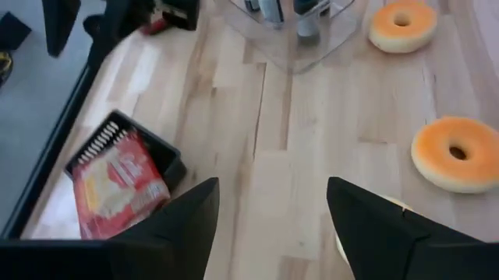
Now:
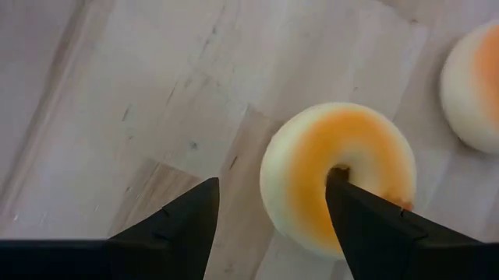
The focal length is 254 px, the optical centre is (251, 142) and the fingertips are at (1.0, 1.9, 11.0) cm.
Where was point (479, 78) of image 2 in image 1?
[426, 159]
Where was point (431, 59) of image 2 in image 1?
[405, 155]
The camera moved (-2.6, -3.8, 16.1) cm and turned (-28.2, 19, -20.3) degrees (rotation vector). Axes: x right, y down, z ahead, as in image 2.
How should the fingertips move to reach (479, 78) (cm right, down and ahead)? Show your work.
Match in image 1: (426, 159)
Lens distortion: small
Without the rotation = (426, 159) rotated by (28.2, -19, 20.3) degrees = (333, 78)
Shift in x = 333 - 479 = -146 px
Pixels from centre = 333 - 251 = 82 px
Depth = (focal length · move right - pixels from centre · move ahead) / shift = (254 · (-2.6) - 82 · 16.1) / (-146) = (-660.4 - 1320.2) / (-146) = -1980.6 / (-146) = 13.6 cm
Right of the camera ≈ 12.4 cm
Down from the camera ≈ -3.4 cm
From the fingertips = (right, down, depth) - fingertips = (12.4, -3.4, 13.6) - (1.0, 1.9, 11.0) = (11.4, -5.3, 2.6) cm
Is that point where the fingertips would close? no
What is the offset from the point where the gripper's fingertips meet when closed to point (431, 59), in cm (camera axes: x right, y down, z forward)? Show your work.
Match in image 1: (405, 155)
Lens distortion: small
Without the rotation = (405, 155) rotated by (28.2, -19, 20.3) degrees = (320, 68)
Shift in x = 320 - 431 = -111 px
Pixels from centre = 320 - 251 = 69 px
Depth = (focal length · move right - pixels from centre · move ahead) / shift = (254 · (-2.6) - 69 · 16.1) / (-111) = (-660.4 - 1110.9) / (-111) = -1771.3 / (-111) = 16.0 cm
Right of the camera ≈ 11.5 cm
Down from the camera ≈ -5.3 cm
From the fingertips = (right, down, depth) - fingertips = (11.5, -5.3, 16.0) - (1.0, 1.9, 11.0) = (10.5, -7.2, 5.0) cm
Is that point where the fingertips would close? no
